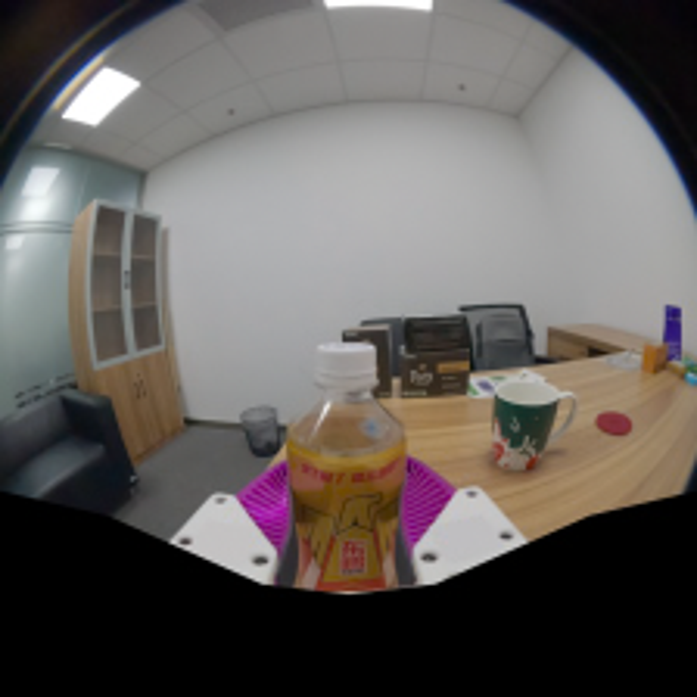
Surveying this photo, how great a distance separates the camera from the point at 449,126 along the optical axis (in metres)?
1.38

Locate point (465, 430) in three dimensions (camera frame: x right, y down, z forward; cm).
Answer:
(18.0, 13.2, 38.6)

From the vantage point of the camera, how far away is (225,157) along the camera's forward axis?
1564 millimetres

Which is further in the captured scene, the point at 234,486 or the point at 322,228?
the point at 322,228

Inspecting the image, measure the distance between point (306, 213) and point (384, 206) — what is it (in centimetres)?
51.0

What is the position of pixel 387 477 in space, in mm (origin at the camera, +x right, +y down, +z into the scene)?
(14, 49, 93)

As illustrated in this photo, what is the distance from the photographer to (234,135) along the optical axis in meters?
1.52

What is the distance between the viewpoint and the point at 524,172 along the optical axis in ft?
4.55

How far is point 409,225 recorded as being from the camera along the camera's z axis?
1588mm

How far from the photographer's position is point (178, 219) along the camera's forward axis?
1698 millimetres

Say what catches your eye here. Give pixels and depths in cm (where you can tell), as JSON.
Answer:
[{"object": "wooden cabinet", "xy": [129, 325], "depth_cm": 139.4}, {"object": "white mug", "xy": [527, 415], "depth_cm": 23.8}, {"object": "counter", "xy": [592, 446]}, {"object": "purple bottle", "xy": [670, 334]}]

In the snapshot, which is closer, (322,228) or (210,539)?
(210,539)

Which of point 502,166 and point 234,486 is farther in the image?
point 502,166

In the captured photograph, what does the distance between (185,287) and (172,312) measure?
24.6 cm

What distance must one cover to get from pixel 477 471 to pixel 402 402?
26.7 centimetres

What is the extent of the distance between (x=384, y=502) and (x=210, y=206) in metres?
2.21

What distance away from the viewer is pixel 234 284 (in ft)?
5.80

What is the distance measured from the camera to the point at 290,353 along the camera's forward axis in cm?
182.5
